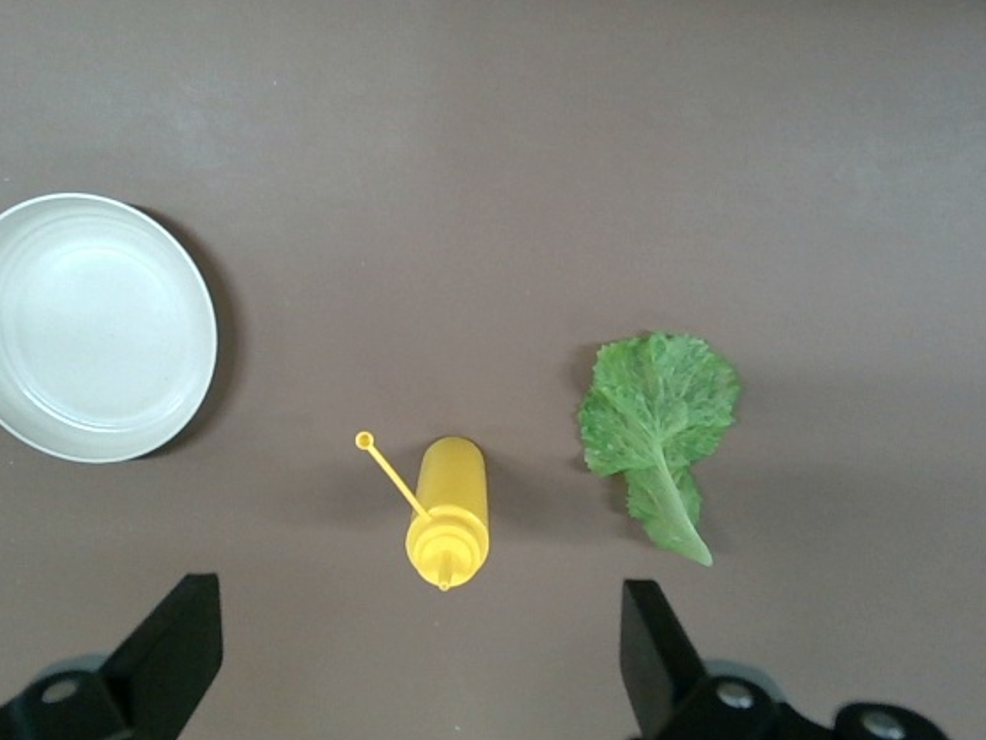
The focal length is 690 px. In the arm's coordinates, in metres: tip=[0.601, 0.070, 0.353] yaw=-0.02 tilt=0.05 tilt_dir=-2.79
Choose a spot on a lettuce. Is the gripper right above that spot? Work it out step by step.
Lettuce: pixel (657, 423)
Spot straight below the gripper: (474, 361)
Error right in the image ≈ 0.133 m
Error up in the image ≈ -0.044 m
Image right, in the arm's axes = (cos(yaw), sin(yaw)) = (cos(-0.02), sin(-0.02)) = (1.000, -0.020)
Image up, in the arm's axes = (-sin(yaw), cos(yaw)) = (0.020, 1.000)
Move = error right * image right + error up * image up = 0.133 * (1.000, -0.020) + (-0.044) * (0.020, 1.000) = (0.132, -0.047) m
Goal = tip + move = (0.601, 0.070) + (0.132, -0.047) = (0.733, 0.023) m
Length of the move = sqrt(0.132^2 + (-0.047)^2) = 0.140 m
Lined up (within 0.02 m)? 0.140 >= 0.02, so no
